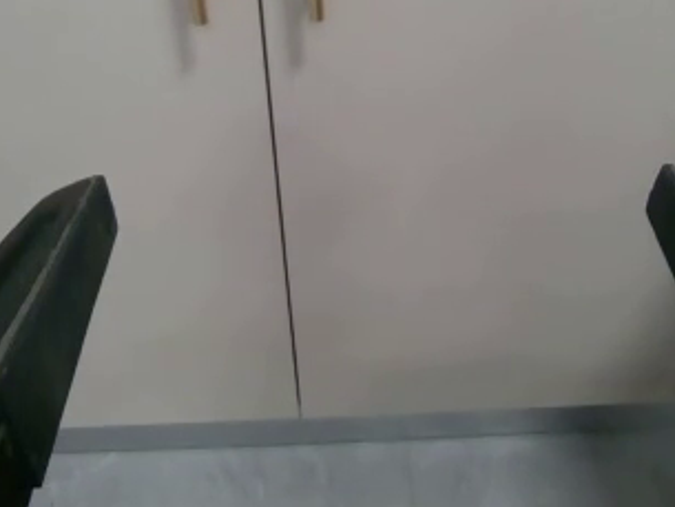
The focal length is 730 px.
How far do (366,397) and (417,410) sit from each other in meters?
0.061

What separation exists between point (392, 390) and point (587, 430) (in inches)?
11.25

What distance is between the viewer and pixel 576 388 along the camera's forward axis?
78.2 centimetres

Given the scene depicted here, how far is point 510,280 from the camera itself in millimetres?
682

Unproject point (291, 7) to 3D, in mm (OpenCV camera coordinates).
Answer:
(-34, -178, 511)

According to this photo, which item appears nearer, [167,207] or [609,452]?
[167,207]

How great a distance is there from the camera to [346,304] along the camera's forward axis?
2.280 feet

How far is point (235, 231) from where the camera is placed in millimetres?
635

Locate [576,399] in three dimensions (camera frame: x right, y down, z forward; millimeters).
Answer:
(263, 160, 794)

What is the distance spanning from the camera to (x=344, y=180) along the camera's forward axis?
60.5cm

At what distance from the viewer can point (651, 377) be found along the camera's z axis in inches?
30.50

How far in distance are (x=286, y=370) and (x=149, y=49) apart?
36.3 centimetres

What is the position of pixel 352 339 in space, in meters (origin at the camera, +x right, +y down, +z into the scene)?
(0.015, 0.086, 0.726)

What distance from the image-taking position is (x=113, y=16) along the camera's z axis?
51.1 cm

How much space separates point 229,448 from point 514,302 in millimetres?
415

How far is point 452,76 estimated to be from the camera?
21.62 inches

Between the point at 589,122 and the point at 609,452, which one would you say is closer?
the point at 589,122

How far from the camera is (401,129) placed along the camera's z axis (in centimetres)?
57.7

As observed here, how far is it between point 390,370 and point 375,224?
7.59 inches

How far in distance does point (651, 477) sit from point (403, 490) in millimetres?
287
